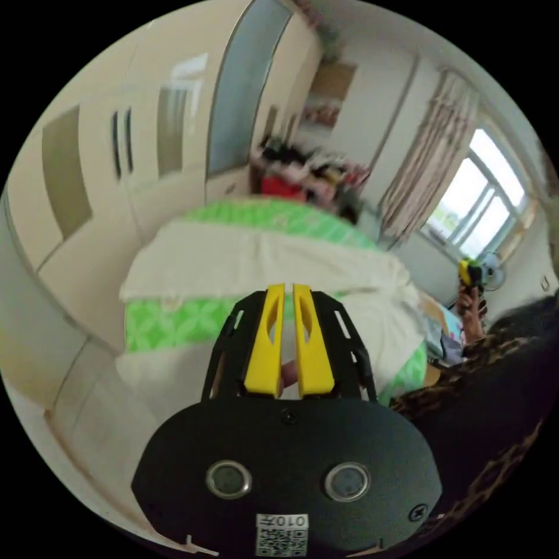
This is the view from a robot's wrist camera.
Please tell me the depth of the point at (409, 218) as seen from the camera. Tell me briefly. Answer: Maybe 1.85 m.
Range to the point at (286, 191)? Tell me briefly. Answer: I'd say 1.44 m.
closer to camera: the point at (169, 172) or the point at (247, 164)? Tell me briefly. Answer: That would be the point at (169, 172).
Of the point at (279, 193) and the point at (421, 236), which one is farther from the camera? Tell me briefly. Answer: The point at (421, 236) is deeper.
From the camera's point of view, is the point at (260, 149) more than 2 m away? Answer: No
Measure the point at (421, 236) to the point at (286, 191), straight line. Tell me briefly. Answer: Around 2.25 m, point to point.
